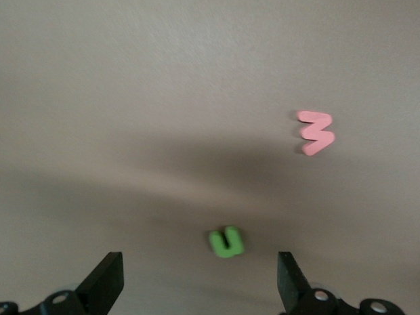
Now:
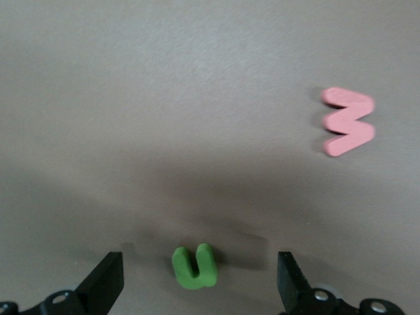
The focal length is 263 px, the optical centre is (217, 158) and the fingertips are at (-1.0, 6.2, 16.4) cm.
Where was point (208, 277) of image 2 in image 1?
[237, 248]
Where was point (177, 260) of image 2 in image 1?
[213, 239]
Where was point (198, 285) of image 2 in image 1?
[231, 254]
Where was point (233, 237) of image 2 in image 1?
[250, 218]
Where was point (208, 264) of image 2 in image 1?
[236, 239]
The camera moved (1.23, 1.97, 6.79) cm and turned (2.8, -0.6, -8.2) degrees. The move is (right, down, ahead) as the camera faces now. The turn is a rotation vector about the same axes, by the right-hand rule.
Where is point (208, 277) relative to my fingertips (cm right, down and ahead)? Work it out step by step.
Same point in image 1: (237, 248)
Lens distortion: small
Corrected for the turn = (237, 248) rotated by (-2.8, 0.6, 8.2) degrees = (226, 265)
Parallax in x = 226 − 208 = 18 px
Pixels from centre = 226 − 217 = 9 px
Depth = (focal length × move right − pixels from centre × move ahead) / parallax = (263 × 1.23 − 9 × 6.79) / 18 = (323.49 − 61.11) / 18 = 262.38 / 18 = 14.6 cm
Right of the camera = (x − centre x) × depth / focal length = (208 − 217) × 14.6 / 263 = -0.5 cm
Down from the camera = (y − centre y) × depth / focal length = (277 − 158) × 14.6 / 263 = 6.6 cm
From the fingertips = (right, down, depth) − fingertips = (-0.5, 6.6, 14.6) − (-1.0, 6.2, 16.4) = (0.5, 0.4, -1.8) cm
Would the fingertips close on that exact spot? yes
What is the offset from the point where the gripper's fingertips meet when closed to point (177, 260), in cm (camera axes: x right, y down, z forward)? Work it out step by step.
Same point in image 1: (213, 239)
Lens distortion: small
Corrected for the turn = (213, 239) rotated by (-2.8, 0.6, 8.2) degrees = (203, 252)
Parallax in x = 203 − 177 = 26 px
Pixels from centre = 203 − 217 = -14 px
Depth = (focal length × move right − pixels from centre × move ahead) / parallax = (263 × 1.23 − (-14) × 6.79) / 26 = (323.49 − (-95.06)) / 26 = 418.55 / 26 = 16.1 cm
Right of the camera = (x − centre x) × depth / focal length = (177 − 217) × 16.1 / 263 = -2.4 cm
Down from the camera = (y − centre y) × depth / focal length = (260 − 158) × 16.1 / 263 = 6.2 cm
From the fingertips = (right, down, depth) − fingertips = (-2.4, 6.2, 16.1) − (-1.0, 6.2, 16.4) = (-1.4, 0.0, -0.3) cm
Would the fingertips close on that exact spot? yes
